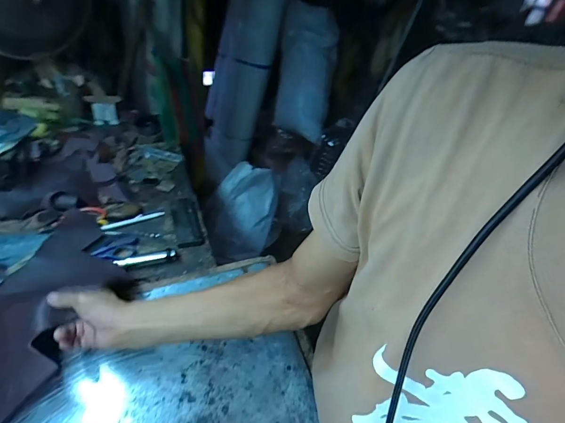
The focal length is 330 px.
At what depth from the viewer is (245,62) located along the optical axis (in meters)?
1.956

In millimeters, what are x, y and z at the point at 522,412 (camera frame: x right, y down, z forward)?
(139, 116, 192)

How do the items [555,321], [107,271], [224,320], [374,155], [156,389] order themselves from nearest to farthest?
1. [555,321]
2. [374,155]
3. [224,320]
4. [156,389]
5. [107,271]

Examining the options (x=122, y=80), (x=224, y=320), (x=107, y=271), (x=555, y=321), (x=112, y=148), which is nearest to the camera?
(x=555, y=321)

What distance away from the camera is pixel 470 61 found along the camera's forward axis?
214 mm

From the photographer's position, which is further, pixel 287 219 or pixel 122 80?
pixel 287 219

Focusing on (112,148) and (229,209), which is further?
(229,209)

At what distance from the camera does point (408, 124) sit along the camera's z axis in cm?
23.6

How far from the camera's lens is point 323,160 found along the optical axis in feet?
5.969

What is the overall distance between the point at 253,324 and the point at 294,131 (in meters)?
1.683

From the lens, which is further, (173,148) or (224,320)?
(173,148)

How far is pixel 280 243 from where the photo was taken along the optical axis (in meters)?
1.822

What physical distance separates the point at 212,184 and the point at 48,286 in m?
1.363

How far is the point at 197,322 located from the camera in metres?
0.424

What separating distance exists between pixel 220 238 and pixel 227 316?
3.225 feet

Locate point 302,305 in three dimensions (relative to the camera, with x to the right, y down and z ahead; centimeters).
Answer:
(2.4, 11.3, 40.1)

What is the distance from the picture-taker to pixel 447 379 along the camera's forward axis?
23.5cm

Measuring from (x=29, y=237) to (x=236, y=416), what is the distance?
540 mm

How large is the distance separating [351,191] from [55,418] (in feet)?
1.637

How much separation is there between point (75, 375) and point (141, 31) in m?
0.918

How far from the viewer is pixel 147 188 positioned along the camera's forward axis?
33.96 inches

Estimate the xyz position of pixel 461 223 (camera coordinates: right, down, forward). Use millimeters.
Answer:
(114, 8, 212)

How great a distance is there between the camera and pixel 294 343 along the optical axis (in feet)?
1.791
